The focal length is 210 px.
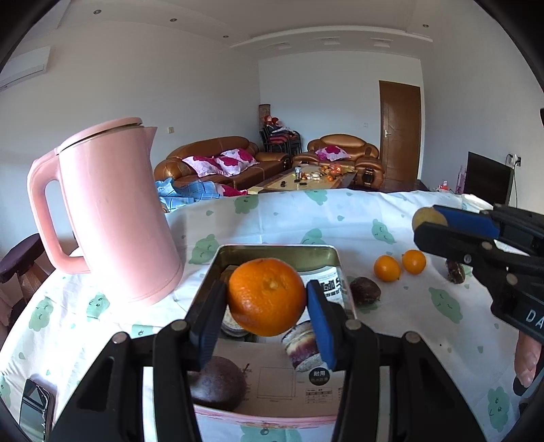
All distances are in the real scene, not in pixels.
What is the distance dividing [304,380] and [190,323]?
131 millimetres

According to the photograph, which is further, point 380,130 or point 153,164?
point 380,130

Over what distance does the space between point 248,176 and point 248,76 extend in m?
2.747

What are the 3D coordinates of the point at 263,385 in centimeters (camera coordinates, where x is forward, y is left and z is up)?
(14.4, 0.2, -13.2)

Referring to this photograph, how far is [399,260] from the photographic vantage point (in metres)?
0.279

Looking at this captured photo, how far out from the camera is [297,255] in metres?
0.266

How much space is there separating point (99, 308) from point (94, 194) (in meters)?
0.169

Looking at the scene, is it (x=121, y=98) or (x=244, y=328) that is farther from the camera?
(x=121, y=98)

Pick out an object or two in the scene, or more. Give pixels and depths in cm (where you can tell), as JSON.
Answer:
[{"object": "metal tin", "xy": [272, 253]}, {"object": "big orange", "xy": [267, 296], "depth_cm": 10.2}]

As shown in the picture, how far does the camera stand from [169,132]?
92.52 inches

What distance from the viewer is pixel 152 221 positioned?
229 millimetres

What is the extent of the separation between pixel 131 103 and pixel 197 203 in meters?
2.477

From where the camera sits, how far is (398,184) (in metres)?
3.332

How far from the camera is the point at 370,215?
36.6 cm

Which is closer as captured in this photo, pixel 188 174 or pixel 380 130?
pixel 188 174

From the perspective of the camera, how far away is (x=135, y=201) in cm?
20.0

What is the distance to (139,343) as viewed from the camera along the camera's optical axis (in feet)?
0.212

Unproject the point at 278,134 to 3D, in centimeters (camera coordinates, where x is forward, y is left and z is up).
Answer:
(377.1, -23.6, 192.5)
